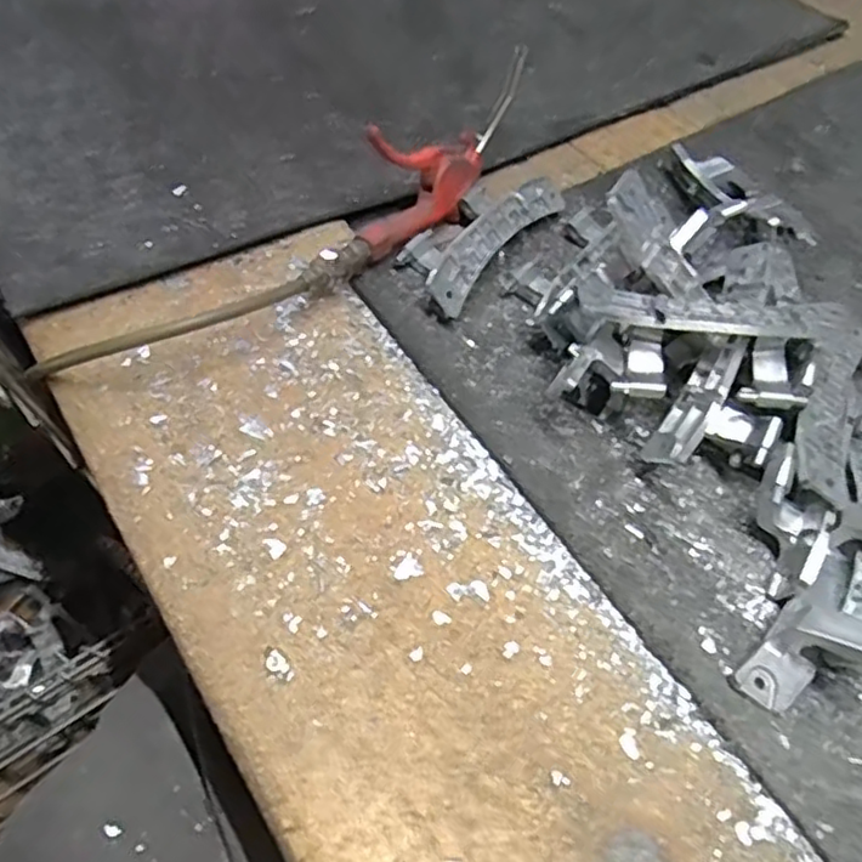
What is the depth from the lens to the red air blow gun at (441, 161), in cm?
54.8
